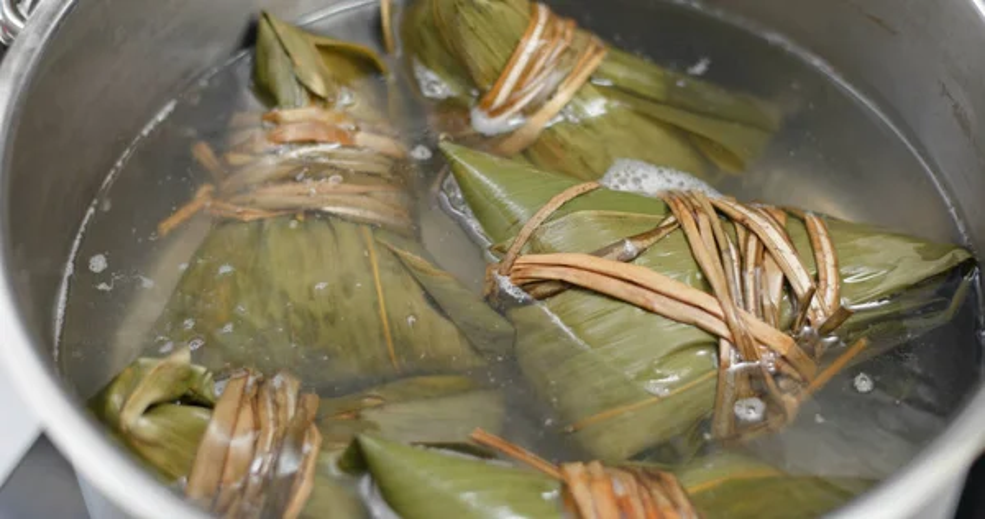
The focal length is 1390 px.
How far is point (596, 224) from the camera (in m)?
0.330
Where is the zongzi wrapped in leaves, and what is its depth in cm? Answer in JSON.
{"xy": [675, 303], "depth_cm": 31.6}
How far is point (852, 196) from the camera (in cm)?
37.7
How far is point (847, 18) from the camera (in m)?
0.388
